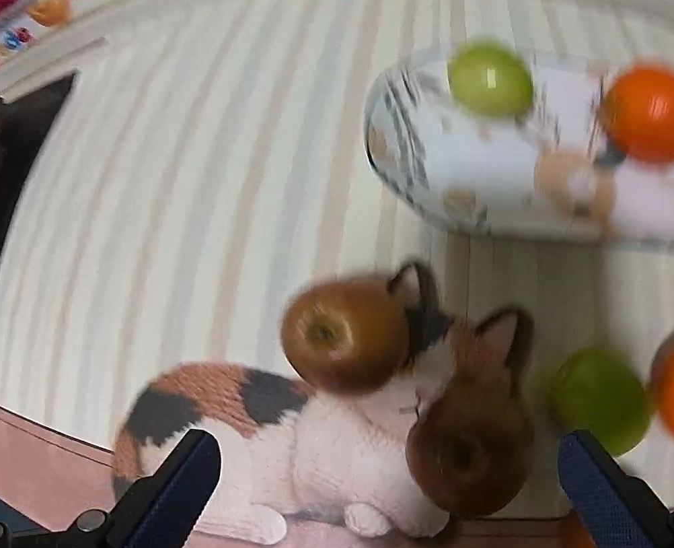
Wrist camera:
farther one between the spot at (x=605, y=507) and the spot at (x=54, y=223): The spot at (x=54, y=223).
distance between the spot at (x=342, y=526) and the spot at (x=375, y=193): 20.7 centimetres.
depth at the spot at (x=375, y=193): 26.8 centimetres.
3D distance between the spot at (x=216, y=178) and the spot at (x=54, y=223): 18.4 centimetres.
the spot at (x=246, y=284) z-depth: 26.4 centimetres.
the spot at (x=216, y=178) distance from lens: 29.8 centimetres.
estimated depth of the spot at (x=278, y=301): 25.5 centimetres.
